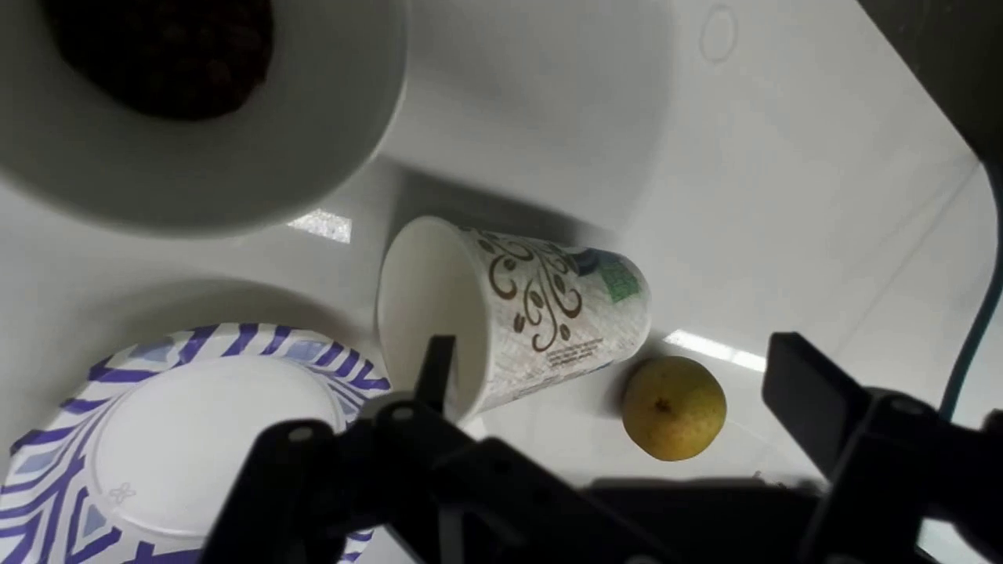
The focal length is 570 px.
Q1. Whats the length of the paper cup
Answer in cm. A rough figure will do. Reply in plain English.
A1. The maximum extent of the paper cup is roughly 13 cm.

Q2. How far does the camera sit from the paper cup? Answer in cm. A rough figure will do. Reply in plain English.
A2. From the viewpoint of this photo, the paper cup is 24 cm away.

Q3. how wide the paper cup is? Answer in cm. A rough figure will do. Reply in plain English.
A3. The width of the paper cup is 7 cm.

